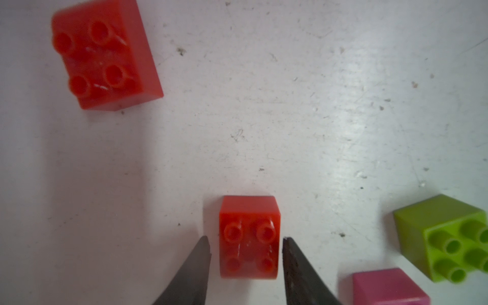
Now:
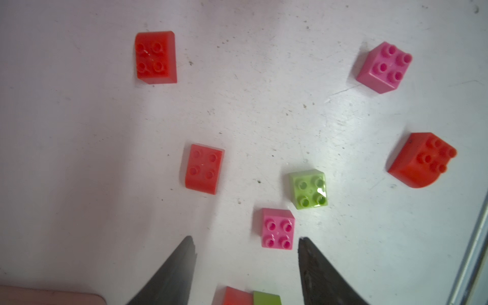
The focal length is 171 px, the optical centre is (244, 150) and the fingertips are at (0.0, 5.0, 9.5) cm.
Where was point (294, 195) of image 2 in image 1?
[424, 257]
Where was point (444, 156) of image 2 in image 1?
out of view
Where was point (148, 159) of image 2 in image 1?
[147, 238]
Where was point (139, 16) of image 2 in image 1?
out of view
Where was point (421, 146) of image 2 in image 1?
out of view
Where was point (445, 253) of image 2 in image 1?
out of view
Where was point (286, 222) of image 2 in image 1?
[412, 304]
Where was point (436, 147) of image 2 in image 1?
out of view
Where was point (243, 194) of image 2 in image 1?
[318, 258]
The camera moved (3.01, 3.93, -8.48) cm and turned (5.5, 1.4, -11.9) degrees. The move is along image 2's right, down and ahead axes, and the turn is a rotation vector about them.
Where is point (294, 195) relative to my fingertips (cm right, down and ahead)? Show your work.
In image 1: (424, 257)
Lens distortion: small
Corrected for the turn = (424, 257) rotated by (-5.5, -1.4, 11.9) degrees = (400, 316)
Shift in y = 316 − 195 = 121 px
Pixels from centre = 316 − 150 = 166 px
Depth = (focal length × move down − pixels from centre × move ahead) ÷ shift = (171 × 3.93 − 166 × (-8.48)) ÷ 121 = (672.03 − (-1407.68)) ÷ 121 = 2079.71 ÷ 121 = 17.2 cm
Right of the camera ≈ 5.0 cm
Down from the camera ≈ 4.3 cm
From the fingertips = (right, down, depth) − fingertips = (5.0, 4.3, 17.2) − (0.0, 5.0, 9.5) = (5.0, -0.7, 7.7) cm
Between the fingers? no
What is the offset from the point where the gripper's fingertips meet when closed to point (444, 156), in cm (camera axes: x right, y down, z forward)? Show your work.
In image 1: out of view, so can't triangulate
Estimated depth ≈ 16.4 cm
Right of the camera = (x − centre x) × depth ÷ focal length = (444 − 244) × 16.4 ÷ 171 = 19.2 cm
Down from the camera = (y − centre y) × depth ÷ focal length = (156 − 150) × 16.4 ÷ 171 = 0.6 cm
From the fingertips = (right, down, depth) − fingertips = (19.2, 0.6, 16.4) − (0.0, 5.0, 9.5) = (19.2, -4.4, 6.9) cm
Between the fingers? no
